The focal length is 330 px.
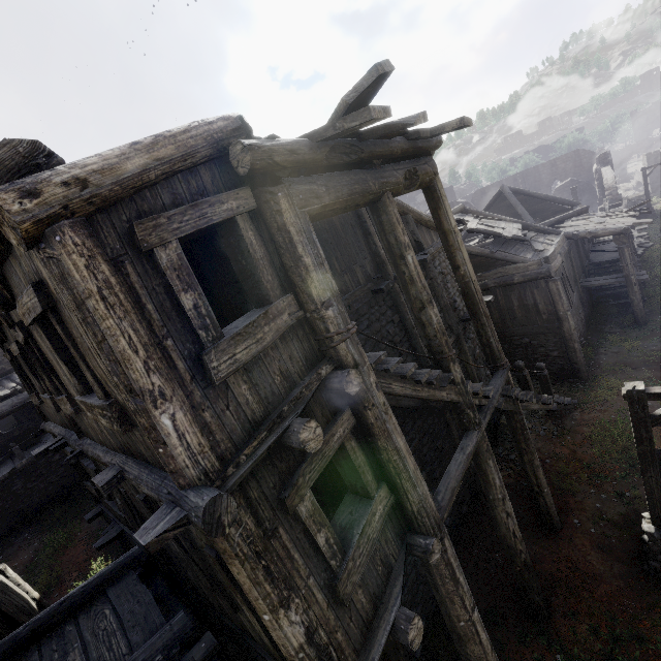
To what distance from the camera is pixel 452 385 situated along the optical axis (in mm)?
6070

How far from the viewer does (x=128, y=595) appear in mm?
4992

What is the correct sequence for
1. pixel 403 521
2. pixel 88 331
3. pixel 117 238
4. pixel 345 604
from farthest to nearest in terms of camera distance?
pixel 403 521 > pixel 345 604 > pixel 117 238 > pixel 88 331

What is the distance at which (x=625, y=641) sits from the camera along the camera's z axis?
668cm

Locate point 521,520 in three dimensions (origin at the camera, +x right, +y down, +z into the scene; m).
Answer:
(5.57, 5.54, 9.66)

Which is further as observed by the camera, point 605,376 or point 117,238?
point 605,376

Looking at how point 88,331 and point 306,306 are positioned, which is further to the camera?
point 306,306

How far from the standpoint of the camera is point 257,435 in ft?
10.5

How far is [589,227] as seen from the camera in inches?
656

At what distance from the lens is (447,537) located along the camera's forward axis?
497cm

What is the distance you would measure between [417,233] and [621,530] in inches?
381

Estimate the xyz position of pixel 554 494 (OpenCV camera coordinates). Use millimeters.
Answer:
(6840, 5007, 10109)

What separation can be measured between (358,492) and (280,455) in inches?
60.8

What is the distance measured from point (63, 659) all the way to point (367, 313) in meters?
7.47

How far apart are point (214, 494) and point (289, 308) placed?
1.99 m

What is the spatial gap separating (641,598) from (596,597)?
0.84m

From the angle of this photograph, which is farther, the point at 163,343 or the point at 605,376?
the point at 605,376

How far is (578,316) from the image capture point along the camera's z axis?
16.4 m

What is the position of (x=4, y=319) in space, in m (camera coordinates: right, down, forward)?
(-5.21, -0.17, 5.28)

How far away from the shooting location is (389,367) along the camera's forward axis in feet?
15.4

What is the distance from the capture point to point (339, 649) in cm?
351

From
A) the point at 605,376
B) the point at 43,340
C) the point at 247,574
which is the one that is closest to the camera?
the point at 247,574

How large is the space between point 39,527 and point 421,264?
61.0ft
